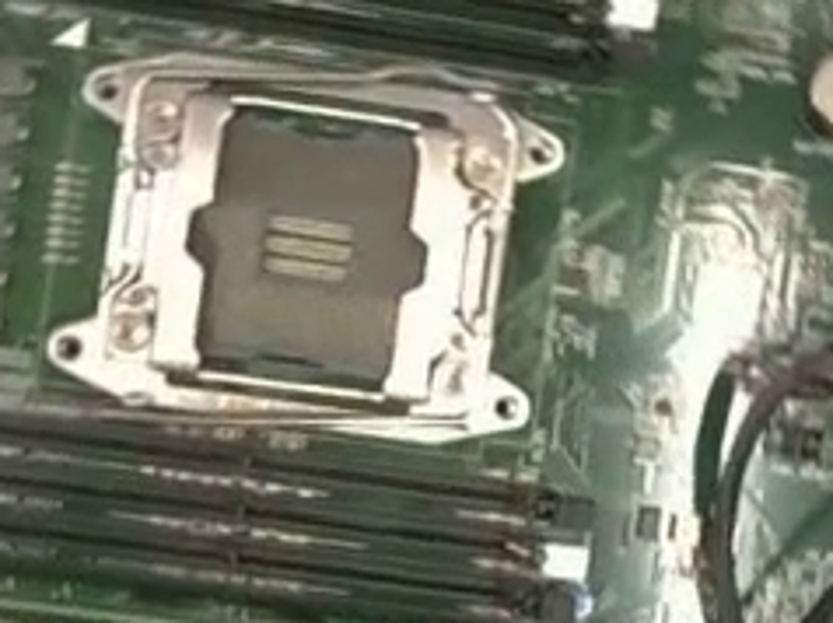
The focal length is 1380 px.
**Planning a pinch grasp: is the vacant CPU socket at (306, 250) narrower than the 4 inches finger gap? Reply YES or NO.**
YES

